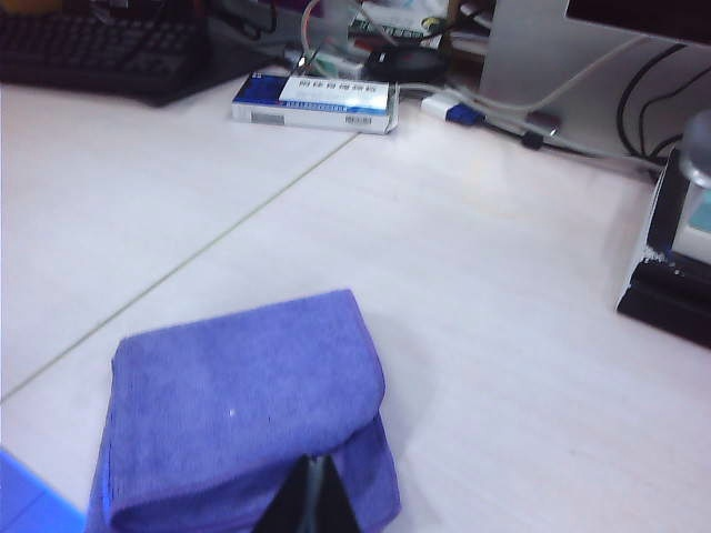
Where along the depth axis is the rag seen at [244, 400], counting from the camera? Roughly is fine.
305 millimeters
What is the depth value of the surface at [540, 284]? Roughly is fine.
428 millimeters
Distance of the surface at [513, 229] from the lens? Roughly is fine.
485 millimeters
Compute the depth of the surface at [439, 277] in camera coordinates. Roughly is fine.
429 millimeters
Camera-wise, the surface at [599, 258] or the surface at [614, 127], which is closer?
the surface at [599, 258]
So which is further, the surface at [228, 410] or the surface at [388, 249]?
the surface at [388, 249]
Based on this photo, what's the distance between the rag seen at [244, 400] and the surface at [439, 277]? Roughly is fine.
198 millimeters
